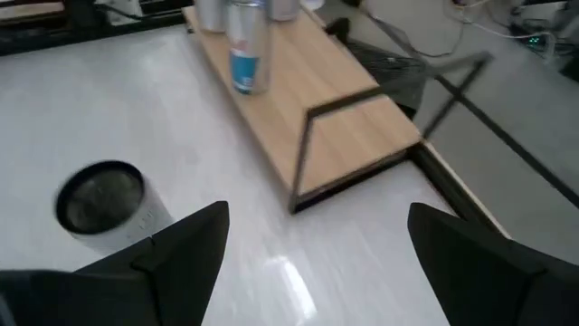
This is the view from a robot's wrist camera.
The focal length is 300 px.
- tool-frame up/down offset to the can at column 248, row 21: up by 8.7 cm
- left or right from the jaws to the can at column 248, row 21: left
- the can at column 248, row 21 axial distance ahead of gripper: 25.3 cm
